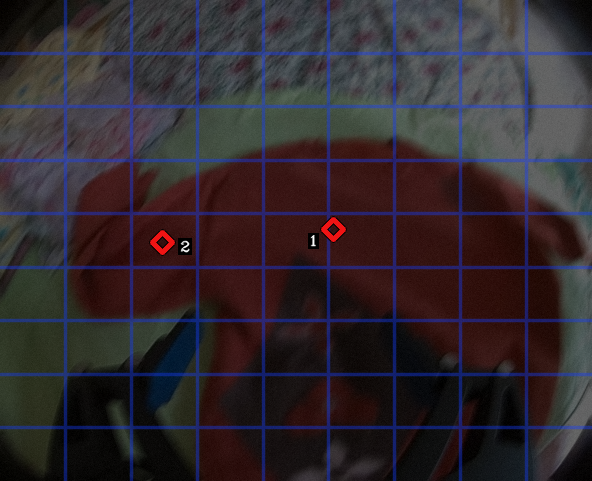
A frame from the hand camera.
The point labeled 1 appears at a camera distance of 0.237 m.
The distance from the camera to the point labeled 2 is 0.237 m.
